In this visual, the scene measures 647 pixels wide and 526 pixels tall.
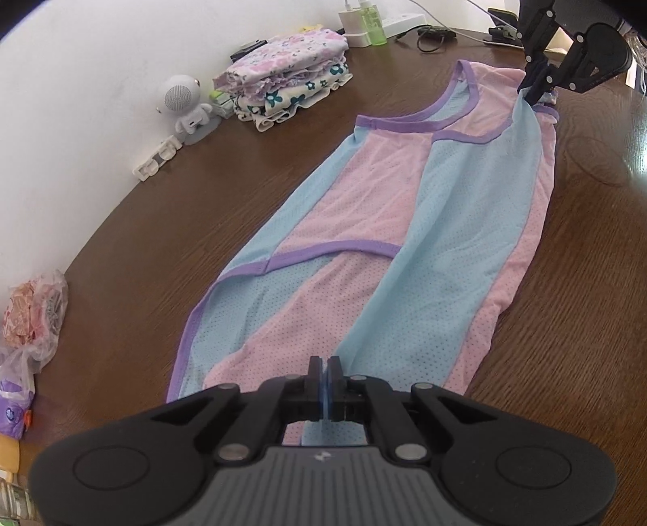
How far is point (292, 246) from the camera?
23.4 cm

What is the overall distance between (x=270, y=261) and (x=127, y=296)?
0.20m

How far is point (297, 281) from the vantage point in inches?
8.58

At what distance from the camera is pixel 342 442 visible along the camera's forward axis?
151 millimetres

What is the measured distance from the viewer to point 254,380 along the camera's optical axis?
190 millimetres

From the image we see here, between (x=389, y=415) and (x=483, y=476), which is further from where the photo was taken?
(x=389, y=415)

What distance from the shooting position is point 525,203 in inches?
7.05

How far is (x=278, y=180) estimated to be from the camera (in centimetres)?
29.4

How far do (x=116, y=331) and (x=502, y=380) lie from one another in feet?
1.19

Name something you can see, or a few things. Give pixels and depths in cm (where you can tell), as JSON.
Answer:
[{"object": "garment", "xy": [387, 210], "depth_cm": 22.0}, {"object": "power strip", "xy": [400, 20]}, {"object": "table", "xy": [170, 210], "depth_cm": 35.7}]

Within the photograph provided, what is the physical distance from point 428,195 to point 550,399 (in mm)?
165

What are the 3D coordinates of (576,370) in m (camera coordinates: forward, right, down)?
(0.124, 0.146, 0.046)

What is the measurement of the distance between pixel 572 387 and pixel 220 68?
0.67 metres

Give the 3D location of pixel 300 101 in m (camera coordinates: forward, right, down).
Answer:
(0.357, -0.032, -0.262)

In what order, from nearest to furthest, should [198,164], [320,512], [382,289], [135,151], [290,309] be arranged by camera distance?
[320,512]
[382,289]
[290,309]
[198,164]
[135,151]

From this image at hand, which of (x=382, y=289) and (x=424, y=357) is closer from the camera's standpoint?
(x=424, y=357)

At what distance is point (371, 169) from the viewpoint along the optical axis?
0.25 m

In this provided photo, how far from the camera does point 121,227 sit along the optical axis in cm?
40.6
